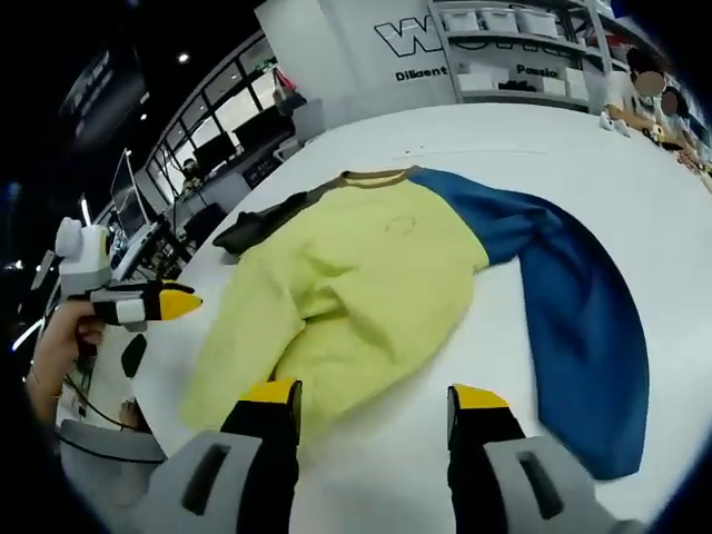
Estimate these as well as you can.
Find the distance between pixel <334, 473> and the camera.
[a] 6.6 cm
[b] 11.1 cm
[b]
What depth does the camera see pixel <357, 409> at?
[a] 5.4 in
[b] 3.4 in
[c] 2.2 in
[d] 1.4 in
[a]
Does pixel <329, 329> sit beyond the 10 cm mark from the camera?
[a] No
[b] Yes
[b]
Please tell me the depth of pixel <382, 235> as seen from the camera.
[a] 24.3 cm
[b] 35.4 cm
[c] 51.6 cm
[a]
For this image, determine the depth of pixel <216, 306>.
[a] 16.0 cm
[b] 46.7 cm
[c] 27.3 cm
[c]
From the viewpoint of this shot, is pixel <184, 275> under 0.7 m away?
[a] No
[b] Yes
[b]
